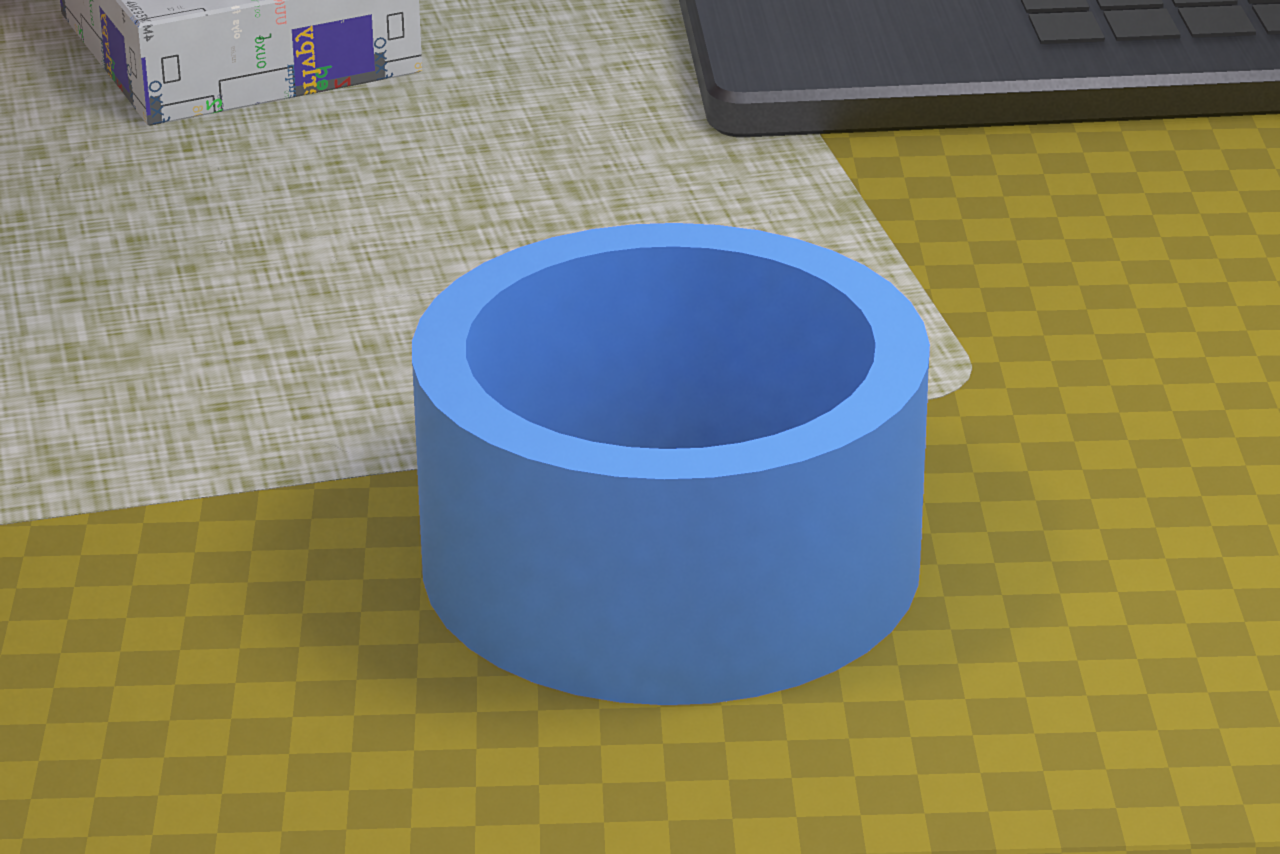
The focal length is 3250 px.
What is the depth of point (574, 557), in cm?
57.4
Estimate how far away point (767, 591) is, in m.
0.577
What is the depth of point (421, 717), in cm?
58.4
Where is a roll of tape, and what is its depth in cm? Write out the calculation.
Pixel: (670, 527)
Opposite edges: (417, 464), (924, 464)
Size in pixels = 924 − 417 = 507 px
Physical size ≈ 9.3 cm
Depth = focal length × physical size / size in pixels = 3250 × 9.3 / 507 = 59.6 cm
